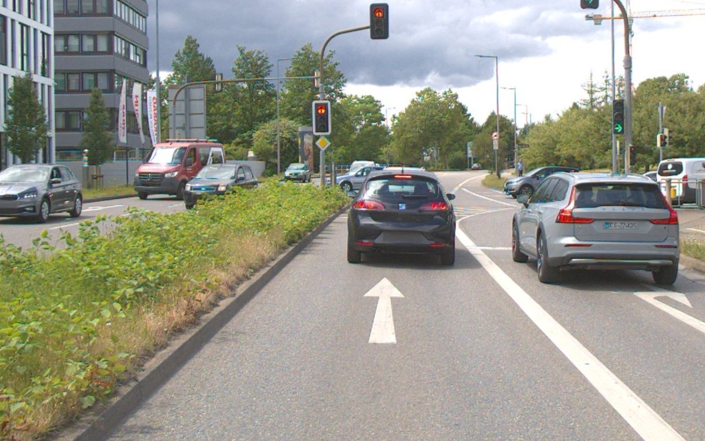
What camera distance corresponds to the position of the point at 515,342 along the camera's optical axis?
343 inches

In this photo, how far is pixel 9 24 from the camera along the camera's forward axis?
61399 mm

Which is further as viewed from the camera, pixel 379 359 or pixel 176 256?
pixel 176 256

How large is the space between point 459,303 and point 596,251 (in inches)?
80.5

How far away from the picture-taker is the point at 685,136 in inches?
2258

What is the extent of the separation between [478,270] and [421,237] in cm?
103

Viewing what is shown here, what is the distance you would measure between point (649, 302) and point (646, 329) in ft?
5.93

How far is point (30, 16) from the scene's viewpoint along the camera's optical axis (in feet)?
215

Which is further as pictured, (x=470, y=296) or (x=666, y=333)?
(x=470, y=296)

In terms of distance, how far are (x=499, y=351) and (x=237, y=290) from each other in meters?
3.61

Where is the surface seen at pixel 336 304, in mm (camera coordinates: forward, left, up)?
(10973, 173, -911)

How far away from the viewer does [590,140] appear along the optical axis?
229ft

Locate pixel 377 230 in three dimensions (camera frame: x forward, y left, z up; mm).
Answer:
(14469, -370, -144)

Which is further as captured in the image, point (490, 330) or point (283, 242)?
point (283, 242)

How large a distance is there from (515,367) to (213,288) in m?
2.86

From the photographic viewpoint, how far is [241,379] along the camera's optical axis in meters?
7.19

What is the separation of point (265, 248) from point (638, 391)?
839cm

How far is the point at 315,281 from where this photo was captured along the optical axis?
515 inches

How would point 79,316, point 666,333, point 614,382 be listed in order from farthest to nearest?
1. point 666,333
2. point 614,382
3. point 79,316

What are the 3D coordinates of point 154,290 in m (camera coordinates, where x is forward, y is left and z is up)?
(9.17, 1.87, -0.63)

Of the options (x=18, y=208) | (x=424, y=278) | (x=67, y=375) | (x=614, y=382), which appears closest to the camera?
(x=67, y=375)

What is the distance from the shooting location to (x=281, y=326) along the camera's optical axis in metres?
9.41

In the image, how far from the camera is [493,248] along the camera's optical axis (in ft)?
60.7
